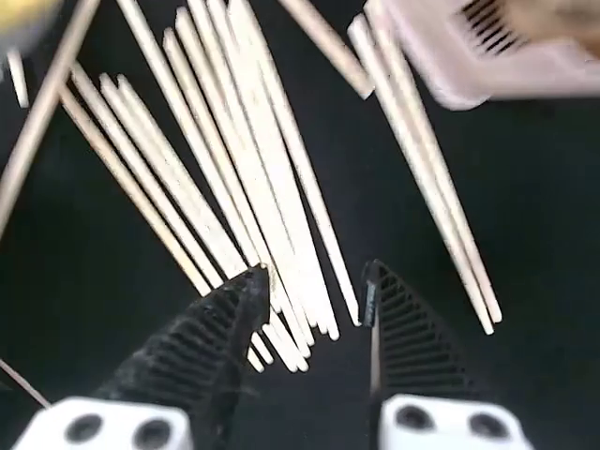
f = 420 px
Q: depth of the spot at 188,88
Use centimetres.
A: 21.8 centimetres
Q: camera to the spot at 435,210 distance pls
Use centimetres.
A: 24.1 centimetres
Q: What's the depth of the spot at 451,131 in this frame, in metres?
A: 0.229 metres
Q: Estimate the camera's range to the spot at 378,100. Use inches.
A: 8.8 inches
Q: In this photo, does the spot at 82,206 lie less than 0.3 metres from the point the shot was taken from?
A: yep
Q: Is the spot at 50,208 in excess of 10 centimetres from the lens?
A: yep
